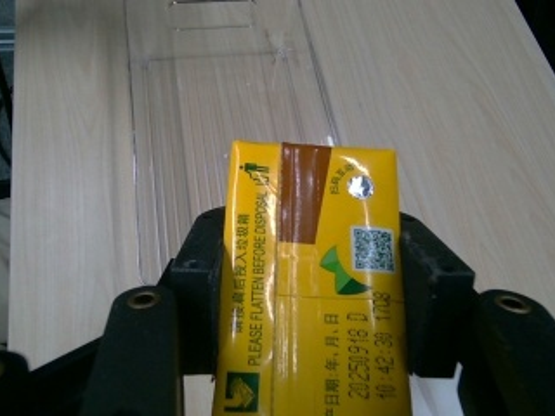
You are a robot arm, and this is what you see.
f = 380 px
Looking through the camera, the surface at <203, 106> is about 38 cm away.
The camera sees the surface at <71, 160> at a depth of 34 cm.
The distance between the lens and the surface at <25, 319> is 29 cm.
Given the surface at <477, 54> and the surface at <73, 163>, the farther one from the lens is the surface at <477, 54>.
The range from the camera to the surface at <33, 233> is 31 cm.
